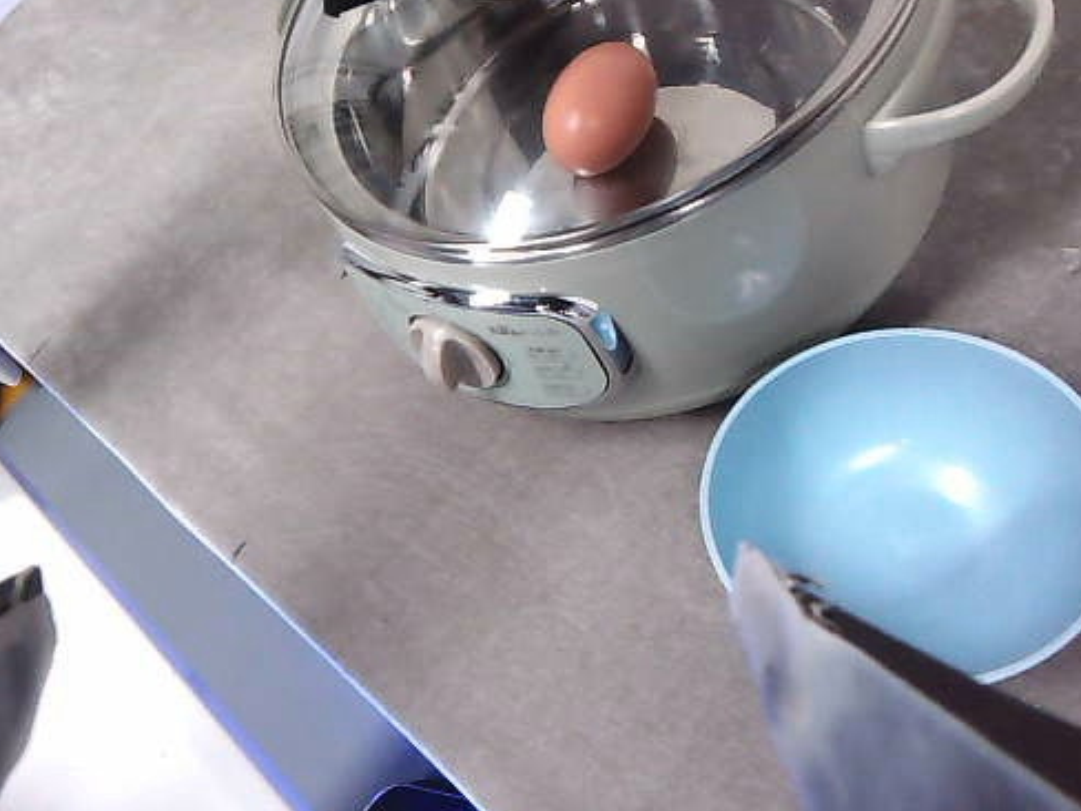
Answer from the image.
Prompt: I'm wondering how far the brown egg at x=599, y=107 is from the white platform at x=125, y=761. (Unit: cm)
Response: 35.1cm

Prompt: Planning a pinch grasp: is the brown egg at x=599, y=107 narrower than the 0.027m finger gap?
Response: no

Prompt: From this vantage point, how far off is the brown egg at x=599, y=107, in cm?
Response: 39.8cm

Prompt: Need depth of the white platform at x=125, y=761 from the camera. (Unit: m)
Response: 0.454m

